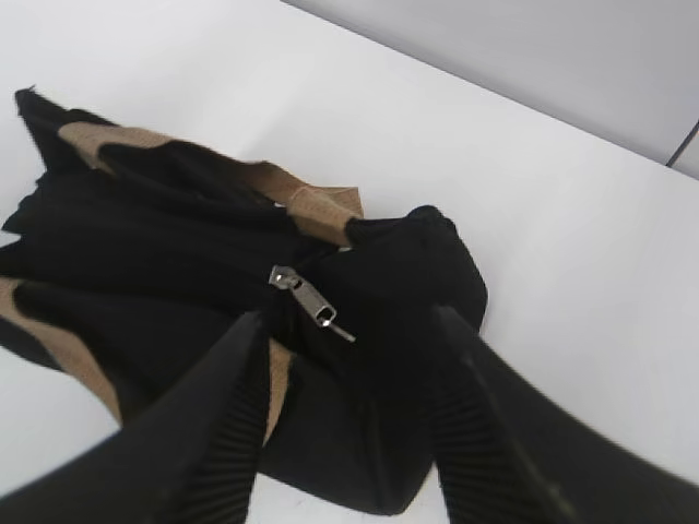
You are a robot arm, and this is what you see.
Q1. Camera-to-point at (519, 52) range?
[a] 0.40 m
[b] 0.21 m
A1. [a]

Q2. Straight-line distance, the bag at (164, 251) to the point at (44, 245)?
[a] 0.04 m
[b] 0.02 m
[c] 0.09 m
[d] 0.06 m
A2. [d]

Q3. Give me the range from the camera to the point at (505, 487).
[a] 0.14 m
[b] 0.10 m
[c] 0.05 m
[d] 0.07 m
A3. [d]

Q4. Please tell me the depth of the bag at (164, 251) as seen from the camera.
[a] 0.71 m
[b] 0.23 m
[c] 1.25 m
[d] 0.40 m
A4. [b]

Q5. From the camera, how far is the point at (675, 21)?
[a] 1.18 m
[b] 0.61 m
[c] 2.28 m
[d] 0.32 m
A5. [d]

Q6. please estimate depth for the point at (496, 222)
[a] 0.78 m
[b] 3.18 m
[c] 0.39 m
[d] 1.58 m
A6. [c]

